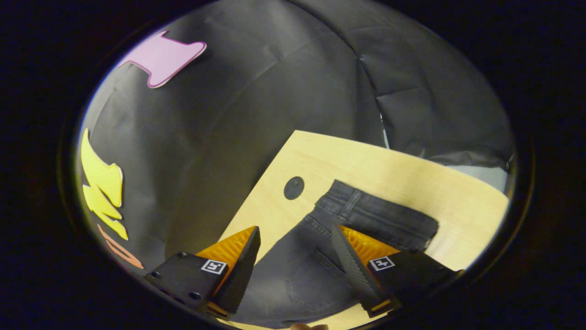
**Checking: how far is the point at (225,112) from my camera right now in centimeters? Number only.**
30.1

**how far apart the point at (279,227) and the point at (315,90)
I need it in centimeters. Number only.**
42.1

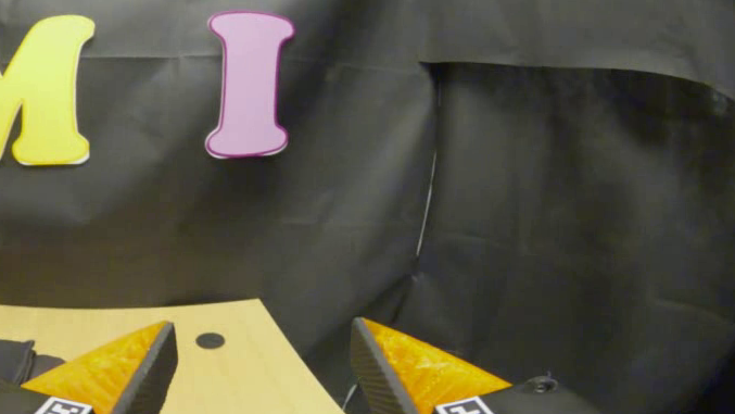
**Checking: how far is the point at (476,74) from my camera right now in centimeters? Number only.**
73.4

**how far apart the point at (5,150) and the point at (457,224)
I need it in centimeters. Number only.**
98.8

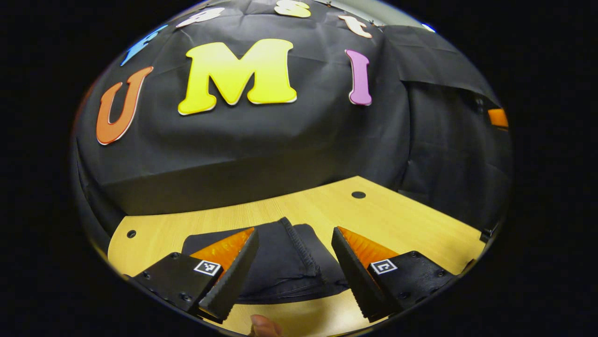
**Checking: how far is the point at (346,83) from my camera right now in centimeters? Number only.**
44.8

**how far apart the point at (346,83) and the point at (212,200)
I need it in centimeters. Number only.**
67.2

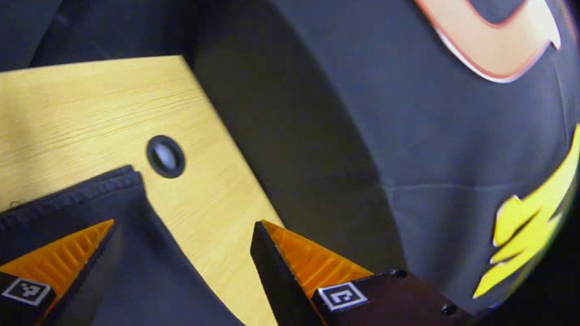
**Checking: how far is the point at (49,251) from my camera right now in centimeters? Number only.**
7.6

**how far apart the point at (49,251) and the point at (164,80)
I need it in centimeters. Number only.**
31.2

